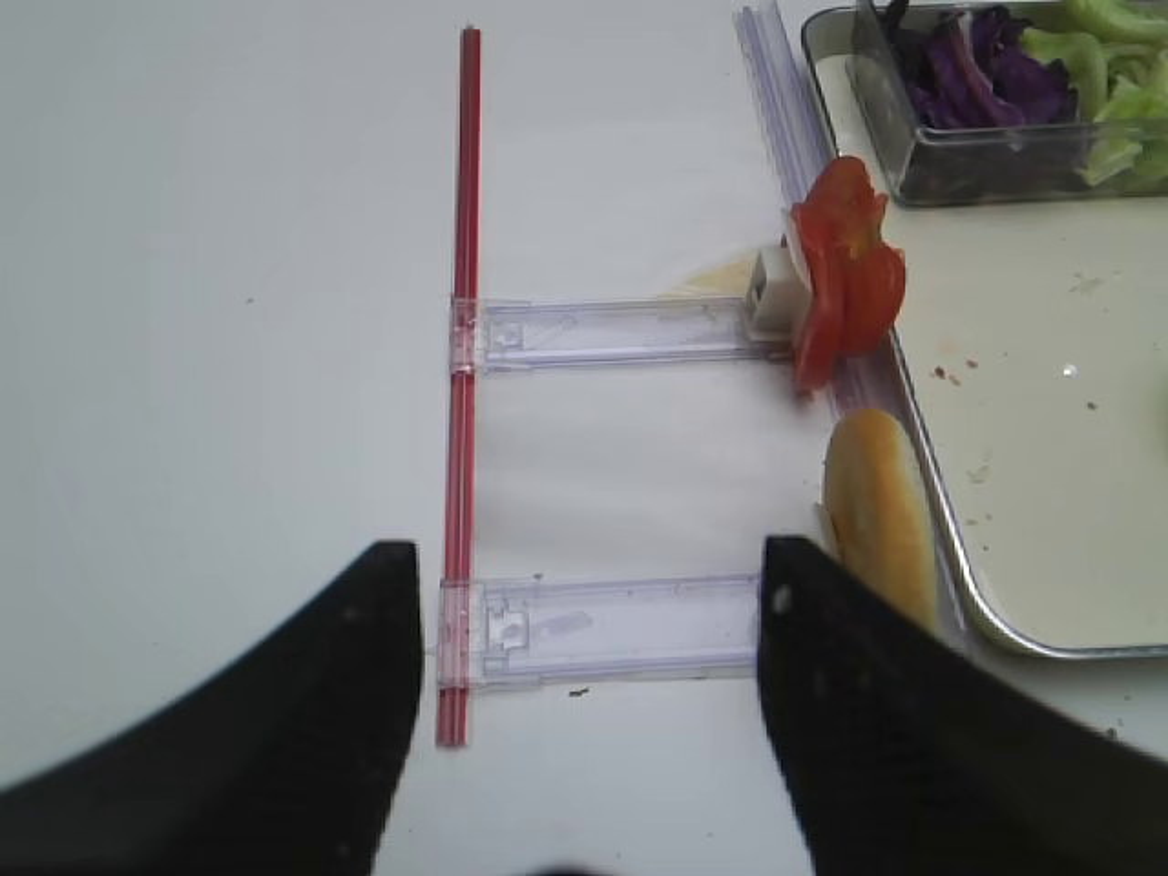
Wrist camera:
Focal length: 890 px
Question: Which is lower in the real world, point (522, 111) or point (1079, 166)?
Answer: point (522, 111)

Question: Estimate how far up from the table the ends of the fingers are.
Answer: roughly 208 mm

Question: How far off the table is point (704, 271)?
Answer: roughly 0 mm

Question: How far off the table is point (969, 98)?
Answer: roughly 30 mm

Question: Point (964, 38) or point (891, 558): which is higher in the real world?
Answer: point (891, 558)

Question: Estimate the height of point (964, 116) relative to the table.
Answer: roughly 27 mm

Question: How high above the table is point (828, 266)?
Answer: roughly 51 mm

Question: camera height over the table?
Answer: roughly 325 mm

